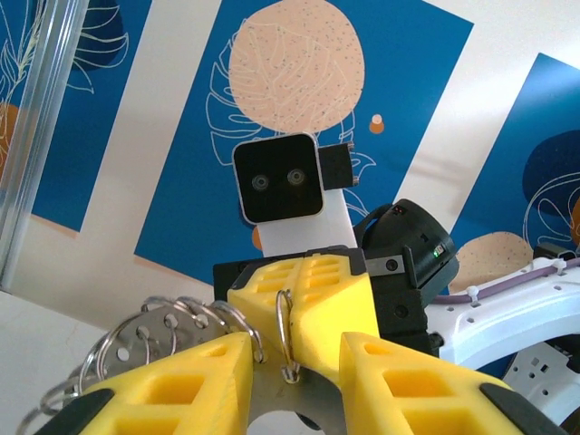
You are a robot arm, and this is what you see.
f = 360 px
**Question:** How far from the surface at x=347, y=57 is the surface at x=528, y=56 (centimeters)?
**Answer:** That's roughly 31 cm.

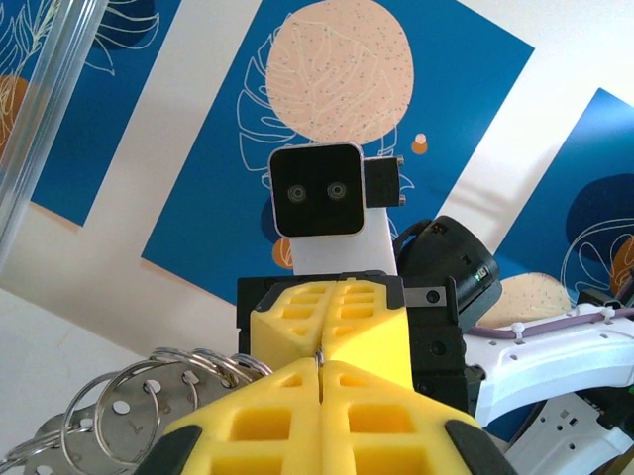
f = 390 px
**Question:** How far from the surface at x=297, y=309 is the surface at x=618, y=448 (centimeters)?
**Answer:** That's roughly 41 cm.

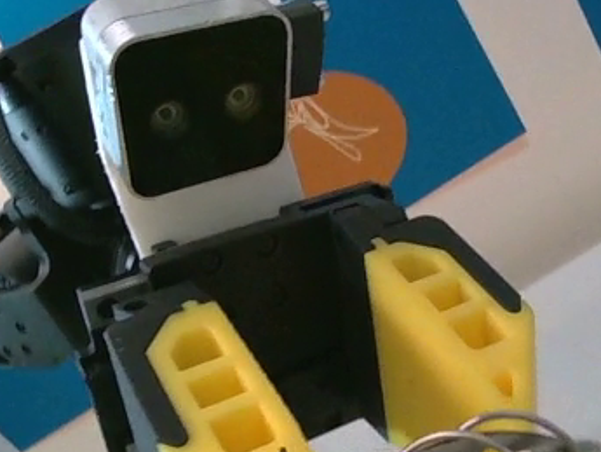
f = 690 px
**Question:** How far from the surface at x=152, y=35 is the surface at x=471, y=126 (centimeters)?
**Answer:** That's roughly 66 cm.

